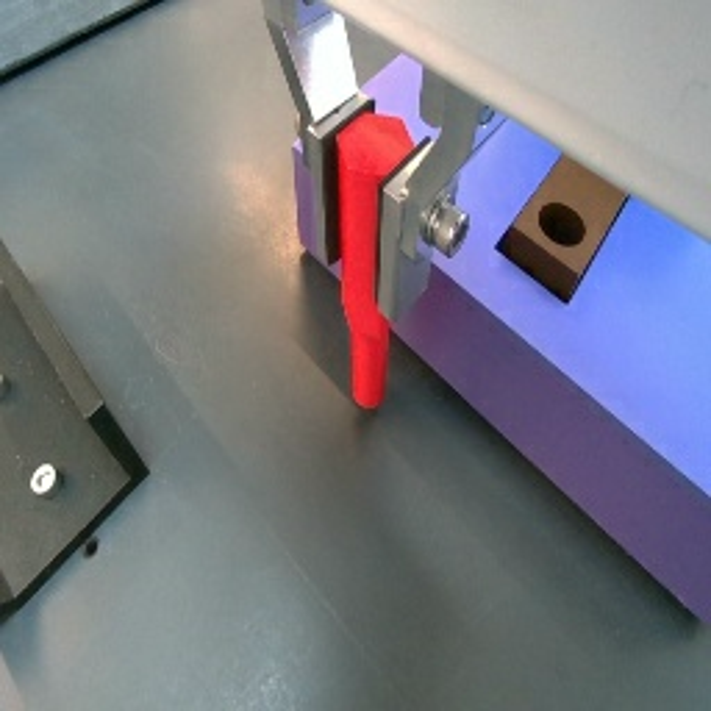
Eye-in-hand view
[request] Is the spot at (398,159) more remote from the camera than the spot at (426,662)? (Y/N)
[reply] N.
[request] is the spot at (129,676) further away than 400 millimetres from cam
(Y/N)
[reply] N.
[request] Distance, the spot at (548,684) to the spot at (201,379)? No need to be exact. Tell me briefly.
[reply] Roughly 177 millimetres in a straight line.
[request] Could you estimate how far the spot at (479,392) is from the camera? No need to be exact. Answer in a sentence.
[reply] I'd estimate 197 millimetres.
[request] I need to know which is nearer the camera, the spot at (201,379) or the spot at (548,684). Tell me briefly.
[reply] Going with the spot at (548,684).
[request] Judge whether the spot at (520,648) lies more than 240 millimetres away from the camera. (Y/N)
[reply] N.
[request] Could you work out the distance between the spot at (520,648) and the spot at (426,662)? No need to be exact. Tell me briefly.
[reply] About 37 millimetres.
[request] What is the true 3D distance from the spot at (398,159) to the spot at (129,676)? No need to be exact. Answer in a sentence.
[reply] I get 166 millimetres.
